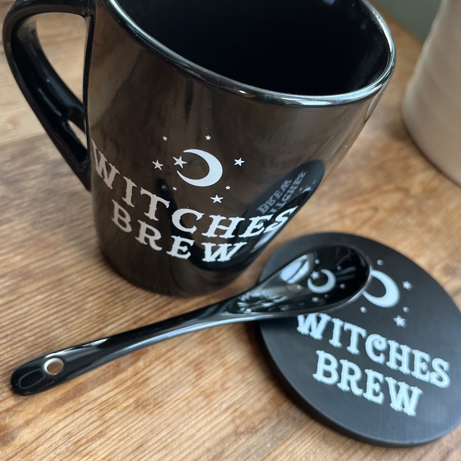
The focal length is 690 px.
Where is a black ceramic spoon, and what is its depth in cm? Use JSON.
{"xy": [257, 303], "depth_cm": 25.2}
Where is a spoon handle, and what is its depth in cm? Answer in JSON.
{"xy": [110, 349], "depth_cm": 22.2}
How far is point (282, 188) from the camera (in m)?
0.202
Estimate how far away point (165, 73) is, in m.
0.179
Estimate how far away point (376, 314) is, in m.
0.265
